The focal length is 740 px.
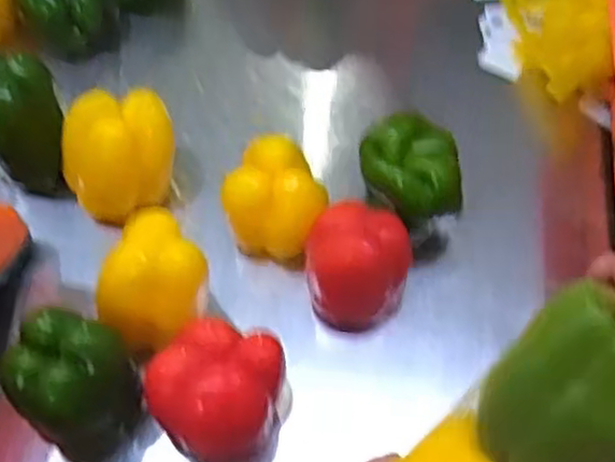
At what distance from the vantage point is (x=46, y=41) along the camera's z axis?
2.378ft

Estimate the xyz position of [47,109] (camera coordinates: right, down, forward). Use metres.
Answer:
(-0.207, -0.097, 0.614)

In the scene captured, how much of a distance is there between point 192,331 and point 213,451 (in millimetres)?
82

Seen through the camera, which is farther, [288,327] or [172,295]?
[288,327]

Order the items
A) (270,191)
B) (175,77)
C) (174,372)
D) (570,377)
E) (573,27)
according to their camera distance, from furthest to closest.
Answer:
(175,77) > (573,27) > (270,191) > (174,372) > (570,377)

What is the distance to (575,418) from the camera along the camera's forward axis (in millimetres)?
317

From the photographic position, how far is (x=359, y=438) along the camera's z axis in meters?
0.583

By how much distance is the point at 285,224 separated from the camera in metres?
0.578

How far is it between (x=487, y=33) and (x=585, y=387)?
527mm

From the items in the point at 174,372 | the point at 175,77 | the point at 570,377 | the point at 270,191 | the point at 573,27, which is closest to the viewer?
the point at 570,377

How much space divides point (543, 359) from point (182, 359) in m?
0.254

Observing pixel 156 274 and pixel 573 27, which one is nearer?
pixel 156 274

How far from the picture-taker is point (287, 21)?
910 mm

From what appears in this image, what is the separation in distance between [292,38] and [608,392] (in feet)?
2.187

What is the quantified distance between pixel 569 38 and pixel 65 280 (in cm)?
51.9

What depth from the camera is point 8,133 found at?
1.990ft

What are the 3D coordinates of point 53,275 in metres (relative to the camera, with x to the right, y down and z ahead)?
(-0.226, 0.040, 0.678)

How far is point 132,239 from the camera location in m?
0.500

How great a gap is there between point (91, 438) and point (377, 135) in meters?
0.302

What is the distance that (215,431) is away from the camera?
1.590ft

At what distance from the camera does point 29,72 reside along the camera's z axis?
1.972ft

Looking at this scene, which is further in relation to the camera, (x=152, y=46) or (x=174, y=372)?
(x=152, y=46)

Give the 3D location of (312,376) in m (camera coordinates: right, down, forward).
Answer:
(0.004, 0.117, 0.595)
